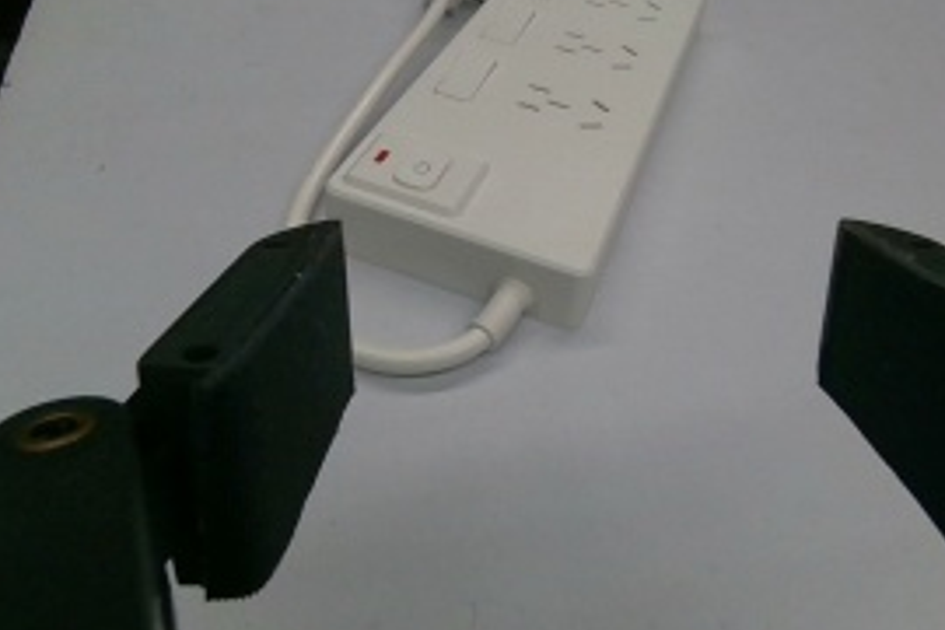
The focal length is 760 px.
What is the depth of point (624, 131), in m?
0.267
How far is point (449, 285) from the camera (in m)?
0.236
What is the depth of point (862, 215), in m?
0.289
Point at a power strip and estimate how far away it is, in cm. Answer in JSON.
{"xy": [533, 145], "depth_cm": 25.5}
